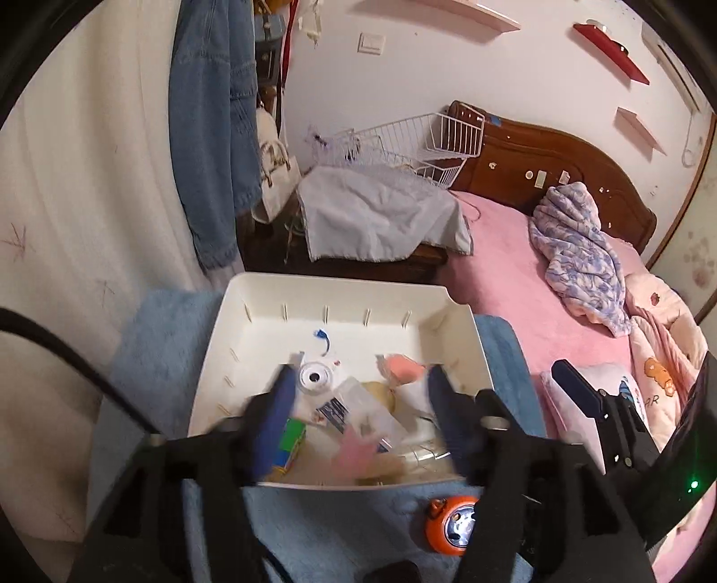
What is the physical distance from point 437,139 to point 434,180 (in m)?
0.188

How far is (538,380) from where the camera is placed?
50.6 centimetres

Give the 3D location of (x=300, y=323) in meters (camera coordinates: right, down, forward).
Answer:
(-0.084, 0.033, 0.384)

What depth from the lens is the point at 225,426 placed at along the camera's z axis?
0.077 m

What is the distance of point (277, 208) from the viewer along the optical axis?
76.7 cm

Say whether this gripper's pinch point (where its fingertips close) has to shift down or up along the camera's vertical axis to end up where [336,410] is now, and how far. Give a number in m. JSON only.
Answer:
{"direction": "down", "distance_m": 0.074}

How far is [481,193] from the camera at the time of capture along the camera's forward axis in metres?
1.004

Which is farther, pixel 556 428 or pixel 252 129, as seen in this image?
pixel 252 129

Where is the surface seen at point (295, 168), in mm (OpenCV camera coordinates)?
(-200, -408, 773)

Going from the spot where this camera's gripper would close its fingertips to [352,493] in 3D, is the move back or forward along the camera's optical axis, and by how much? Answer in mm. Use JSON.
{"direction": "forward", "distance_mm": 117}

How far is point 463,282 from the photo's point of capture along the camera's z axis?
2.434 ft

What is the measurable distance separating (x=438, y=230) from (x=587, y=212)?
684mm

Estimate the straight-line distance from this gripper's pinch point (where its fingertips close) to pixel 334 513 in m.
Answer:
0.219

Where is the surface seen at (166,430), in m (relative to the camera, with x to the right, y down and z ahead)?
(-0.237, 0.160, 0.247)

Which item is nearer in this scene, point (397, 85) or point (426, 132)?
point (397, 85)

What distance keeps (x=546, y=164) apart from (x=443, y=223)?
660 mm

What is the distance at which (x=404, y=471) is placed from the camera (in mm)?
261

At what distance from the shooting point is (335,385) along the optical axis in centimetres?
32.0

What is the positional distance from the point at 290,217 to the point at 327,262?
6.95 inches

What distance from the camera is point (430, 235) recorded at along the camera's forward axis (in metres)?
0.808

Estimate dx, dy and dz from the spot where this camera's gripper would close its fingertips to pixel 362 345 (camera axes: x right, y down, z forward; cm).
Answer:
(0.5, 2.9, 24.7)

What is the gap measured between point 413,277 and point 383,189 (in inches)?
12.08

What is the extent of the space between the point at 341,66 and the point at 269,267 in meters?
0.846

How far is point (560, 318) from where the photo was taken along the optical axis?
658 millimetres

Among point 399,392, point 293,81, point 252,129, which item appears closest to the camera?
point 399,392

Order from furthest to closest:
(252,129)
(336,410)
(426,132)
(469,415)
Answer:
(426,132) → (252,129) → (336,410) → (469,415)

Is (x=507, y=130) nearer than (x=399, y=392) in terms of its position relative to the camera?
No
